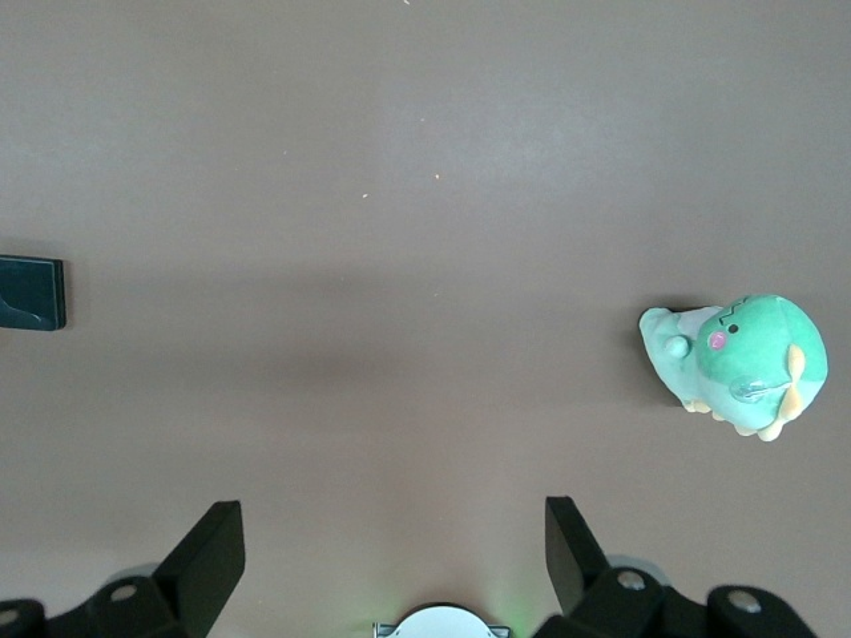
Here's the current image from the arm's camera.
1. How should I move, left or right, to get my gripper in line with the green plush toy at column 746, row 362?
Should be right.
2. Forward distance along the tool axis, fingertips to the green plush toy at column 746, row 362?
Approximately 27.9 cm.
